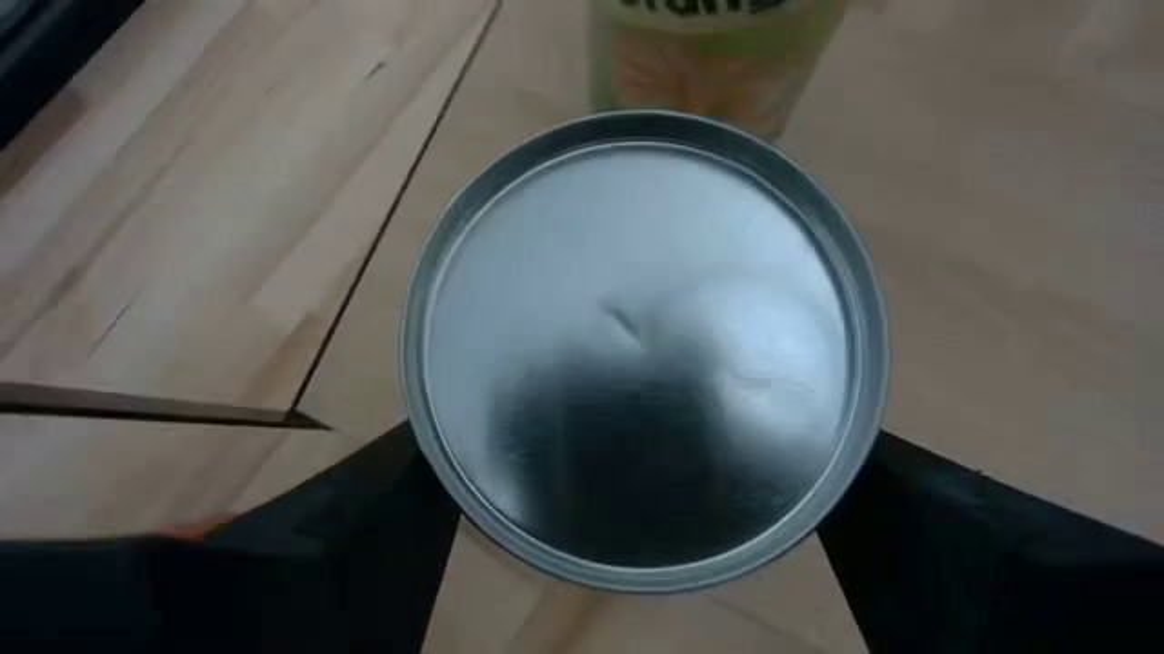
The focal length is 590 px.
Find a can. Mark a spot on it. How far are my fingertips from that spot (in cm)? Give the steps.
Where the fingertips would meet: at (640, 435), depth ≈ 11.0 cm
Can: at (644, 336), depth ≈ 8.5 cm
Ahead = object depth − fingertip depth = 8.5 − 11.0 = -2.5 cm
Right of the fingertips ≈ -0.2 cm
Down from the fingertips ≈ -1.8 cm
Distance = √(ahead² + right² + down²) = √((-2.5)² + (-0.2)² + (-1.8)²) = 3.1 cm
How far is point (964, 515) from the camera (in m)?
0.07
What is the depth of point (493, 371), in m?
0.09
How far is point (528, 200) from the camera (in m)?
0.09
